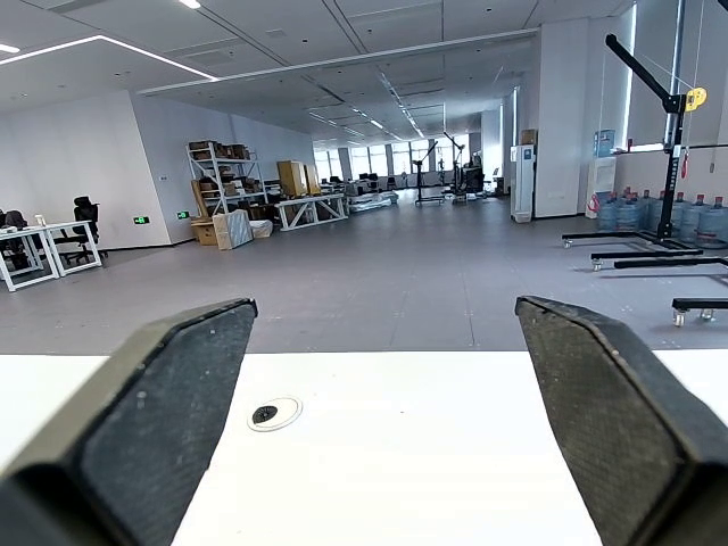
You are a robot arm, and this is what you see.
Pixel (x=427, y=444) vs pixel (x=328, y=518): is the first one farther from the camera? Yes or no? yes
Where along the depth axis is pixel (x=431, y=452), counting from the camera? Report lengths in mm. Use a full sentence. The distance between the lens and pixel (x=431, y=452) is 319 millimetres.
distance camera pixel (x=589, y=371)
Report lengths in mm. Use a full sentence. The depth of pixel (x=589, y=371) is 68 millimetres.
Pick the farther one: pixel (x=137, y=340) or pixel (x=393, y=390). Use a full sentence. Of the two, pixel (x=137, y=340) and pixel (x=393, y=390), the farther is pixel (x=393, y=390).
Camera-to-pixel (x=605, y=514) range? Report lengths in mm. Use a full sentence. Pixel (x=605, y=514) lies at roughly 67 millimetres from the camera.
